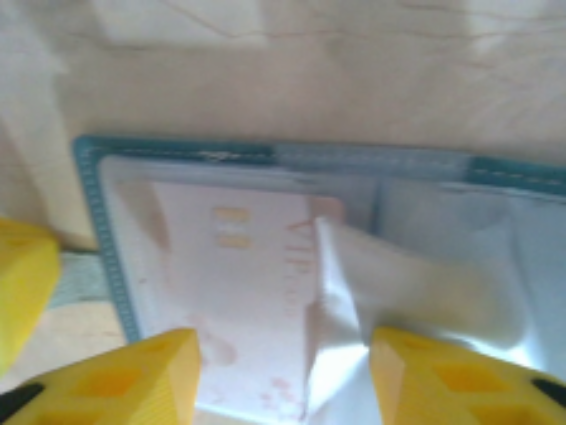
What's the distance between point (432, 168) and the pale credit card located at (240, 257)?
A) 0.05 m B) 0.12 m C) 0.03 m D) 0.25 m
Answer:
A) 0.05 m
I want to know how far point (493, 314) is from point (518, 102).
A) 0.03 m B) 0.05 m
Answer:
B) 0.05 m
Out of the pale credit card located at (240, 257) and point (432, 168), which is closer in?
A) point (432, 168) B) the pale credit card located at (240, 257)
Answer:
A) point (432, 168)
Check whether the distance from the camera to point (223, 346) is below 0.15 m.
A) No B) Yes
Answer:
B) Yes
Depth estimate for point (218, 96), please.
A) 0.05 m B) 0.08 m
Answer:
B) 0.08 m
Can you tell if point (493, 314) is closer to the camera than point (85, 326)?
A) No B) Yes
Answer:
B) Yes
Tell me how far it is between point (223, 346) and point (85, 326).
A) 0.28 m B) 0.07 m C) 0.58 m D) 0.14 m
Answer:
B) 0.07 m
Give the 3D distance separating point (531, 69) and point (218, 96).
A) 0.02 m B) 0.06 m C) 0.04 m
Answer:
B) 0.06 m
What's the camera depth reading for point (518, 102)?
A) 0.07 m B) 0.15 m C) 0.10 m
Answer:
A) 0.07 m
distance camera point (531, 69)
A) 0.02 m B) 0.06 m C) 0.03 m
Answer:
B) 0.06 m
